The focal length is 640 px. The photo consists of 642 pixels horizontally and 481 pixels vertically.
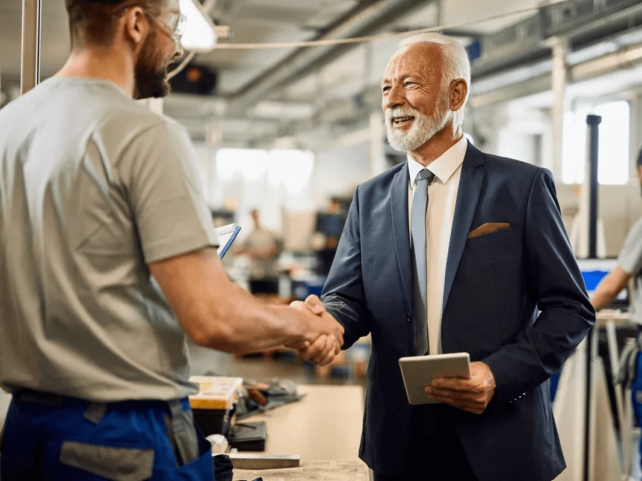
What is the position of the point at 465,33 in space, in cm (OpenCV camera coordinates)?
(187, -268, 825)

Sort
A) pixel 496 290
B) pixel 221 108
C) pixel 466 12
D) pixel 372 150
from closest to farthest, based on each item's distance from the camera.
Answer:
pixel 496 290
pixel 466 12
pixel 372 150
pixel 221 108

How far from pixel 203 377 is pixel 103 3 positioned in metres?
1.62

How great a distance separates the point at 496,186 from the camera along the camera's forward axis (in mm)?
1654

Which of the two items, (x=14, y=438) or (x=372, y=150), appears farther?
(x=372, y=150)

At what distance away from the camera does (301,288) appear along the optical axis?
32.4ft

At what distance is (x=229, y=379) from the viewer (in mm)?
2400

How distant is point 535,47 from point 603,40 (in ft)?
2.38

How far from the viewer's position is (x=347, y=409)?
2.61 meters

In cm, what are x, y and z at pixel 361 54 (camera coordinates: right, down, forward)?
(63, -285, 977)

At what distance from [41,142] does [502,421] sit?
3.94 ft

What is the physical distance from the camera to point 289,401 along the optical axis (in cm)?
271

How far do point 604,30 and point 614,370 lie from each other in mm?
2588

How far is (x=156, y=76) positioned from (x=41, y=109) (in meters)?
0.23

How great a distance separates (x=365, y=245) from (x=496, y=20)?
268 inches

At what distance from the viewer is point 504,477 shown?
1.53m

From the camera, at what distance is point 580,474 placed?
3.62 metres

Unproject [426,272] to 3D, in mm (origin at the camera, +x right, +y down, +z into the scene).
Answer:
(280, 86, 1695)

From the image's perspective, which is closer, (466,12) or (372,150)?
(466,12)

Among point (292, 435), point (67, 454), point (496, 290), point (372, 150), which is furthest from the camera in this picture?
point (372, 150)

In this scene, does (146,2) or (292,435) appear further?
(292,435)

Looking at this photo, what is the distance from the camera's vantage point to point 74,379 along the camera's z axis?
0.99 m

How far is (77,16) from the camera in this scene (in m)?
1.08
